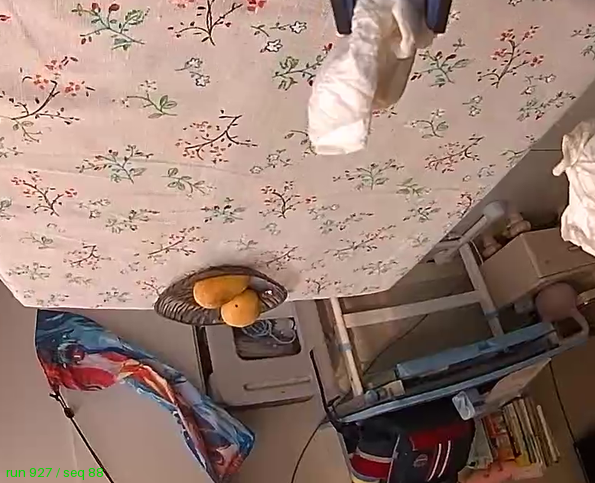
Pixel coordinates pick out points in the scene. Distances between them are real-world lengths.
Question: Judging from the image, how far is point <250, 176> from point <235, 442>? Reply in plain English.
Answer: It's about 41.0 inches.

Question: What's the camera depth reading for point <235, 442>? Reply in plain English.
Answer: It's 46.8 inches away.

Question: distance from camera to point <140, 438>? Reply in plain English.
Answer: Depth: 45.8 inches.

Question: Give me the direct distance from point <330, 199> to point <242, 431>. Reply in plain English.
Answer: I get 39.2 inches.

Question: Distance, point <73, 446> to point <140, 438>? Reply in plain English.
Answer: Roughly 7.9 inches.

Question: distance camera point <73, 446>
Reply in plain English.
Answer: About 43.5 inches.

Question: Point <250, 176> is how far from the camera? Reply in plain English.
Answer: Roughly 13.8 inches from the viewpoint.

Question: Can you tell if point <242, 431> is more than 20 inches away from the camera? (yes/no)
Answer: Yes

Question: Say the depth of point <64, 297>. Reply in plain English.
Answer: Around 19.7 inches.

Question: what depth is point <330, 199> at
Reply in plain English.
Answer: Close to 15.9 inches.

